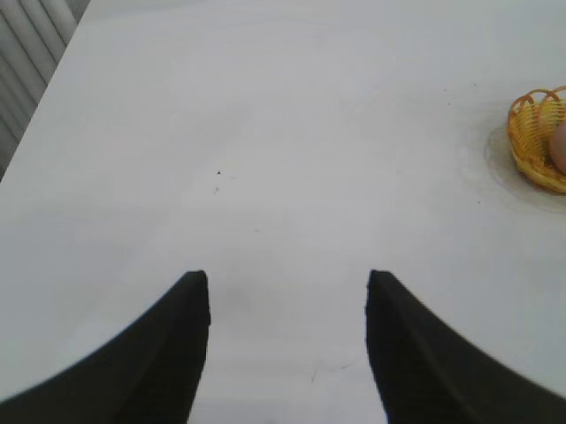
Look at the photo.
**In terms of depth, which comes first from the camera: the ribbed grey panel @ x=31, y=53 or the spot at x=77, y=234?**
The spot at x=77, y=234

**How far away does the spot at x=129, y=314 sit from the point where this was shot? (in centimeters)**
35.0 centimeters

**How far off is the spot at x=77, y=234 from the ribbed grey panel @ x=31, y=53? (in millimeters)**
396 millimeters

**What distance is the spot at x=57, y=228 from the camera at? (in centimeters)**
39.4 centimeters

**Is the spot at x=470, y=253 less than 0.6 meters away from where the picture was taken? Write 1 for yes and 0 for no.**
1

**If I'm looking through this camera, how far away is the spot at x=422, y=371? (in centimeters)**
8.0 centimeters

